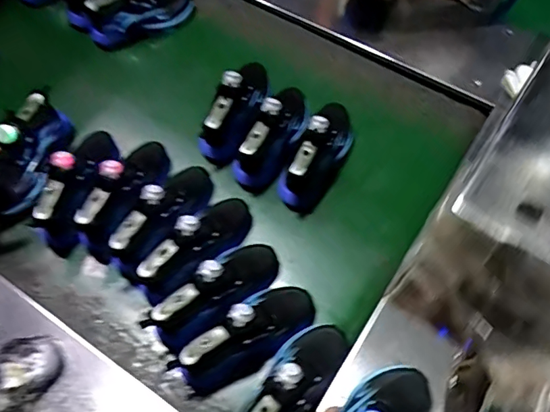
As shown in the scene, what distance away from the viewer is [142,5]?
99.9 centimetres

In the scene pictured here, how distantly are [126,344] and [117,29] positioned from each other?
676 millimetres

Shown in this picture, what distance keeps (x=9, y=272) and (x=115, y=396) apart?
0.981ft

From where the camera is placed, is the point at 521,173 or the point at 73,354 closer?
the point at 521,173

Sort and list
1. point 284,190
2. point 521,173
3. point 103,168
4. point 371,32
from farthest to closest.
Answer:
point 371,32, point 284,190, point 103,168, point 521,173

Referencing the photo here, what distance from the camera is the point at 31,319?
783mm

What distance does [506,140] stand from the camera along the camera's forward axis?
0.511ft

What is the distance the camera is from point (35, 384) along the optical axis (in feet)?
2.384

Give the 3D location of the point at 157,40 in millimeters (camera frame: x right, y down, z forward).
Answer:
(-260, -365, 1070)

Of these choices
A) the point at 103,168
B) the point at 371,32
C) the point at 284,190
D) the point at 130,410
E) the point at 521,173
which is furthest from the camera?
the point at 371,32

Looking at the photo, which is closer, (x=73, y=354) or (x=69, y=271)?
(x=73, y=354)

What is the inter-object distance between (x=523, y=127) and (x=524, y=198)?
0.089ft

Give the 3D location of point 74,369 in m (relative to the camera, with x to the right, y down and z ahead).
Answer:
(-0.313, 0.255, 0.758)

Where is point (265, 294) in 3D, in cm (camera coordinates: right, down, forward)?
(-1.5, 14.7, 80.8)

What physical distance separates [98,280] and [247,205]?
11.45 inches

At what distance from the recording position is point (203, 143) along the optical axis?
35.78 inches

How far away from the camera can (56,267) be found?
0.865 metres

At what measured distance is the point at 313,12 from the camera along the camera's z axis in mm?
1275

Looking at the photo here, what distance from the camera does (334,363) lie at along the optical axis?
707mm

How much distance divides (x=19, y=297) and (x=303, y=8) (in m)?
0.935

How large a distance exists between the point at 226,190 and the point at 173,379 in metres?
0.340

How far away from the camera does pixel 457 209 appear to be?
145 millimetres

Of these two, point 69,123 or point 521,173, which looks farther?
point 69,123
